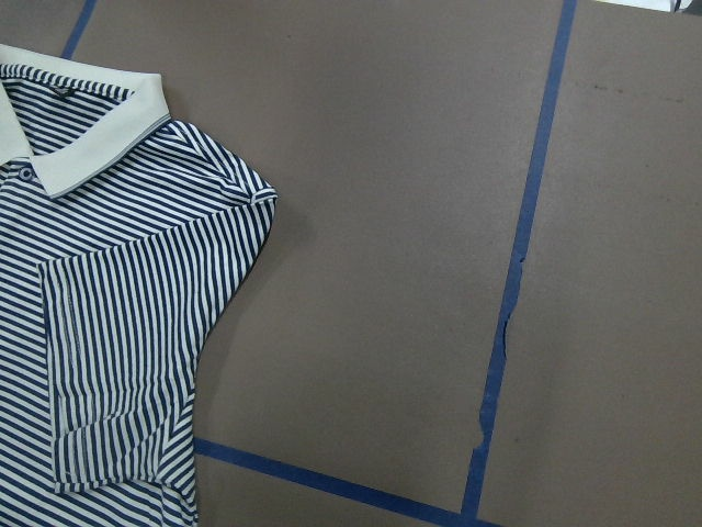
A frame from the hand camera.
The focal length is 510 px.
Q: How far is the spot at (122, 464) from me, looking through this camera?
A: 33.7 centimeters
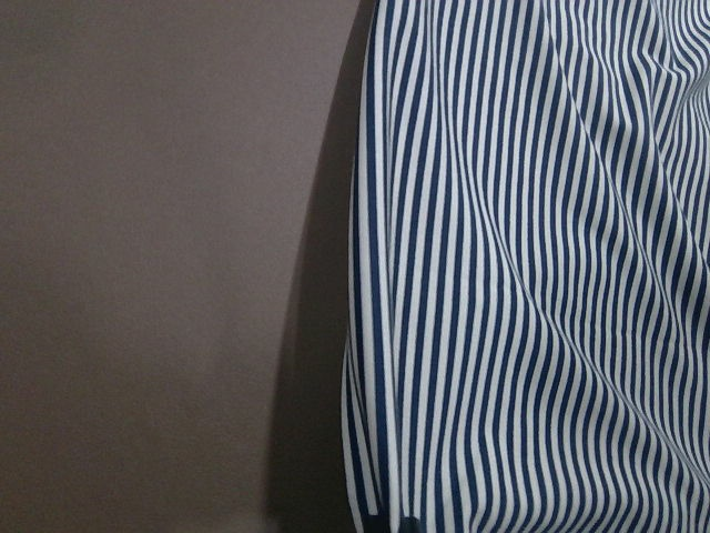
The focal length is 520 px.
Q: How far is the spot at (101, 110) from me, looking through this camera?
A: 16.9 centimeters
